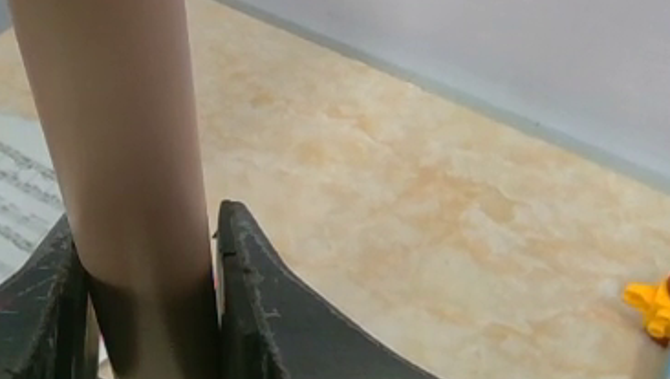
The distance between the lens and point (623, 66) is 0.606 metres.
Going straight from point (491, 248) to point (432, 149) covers 0.098 metres.
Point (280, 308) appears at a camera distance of 0.102 metres.
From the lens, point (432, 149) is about 0.624 metres away.
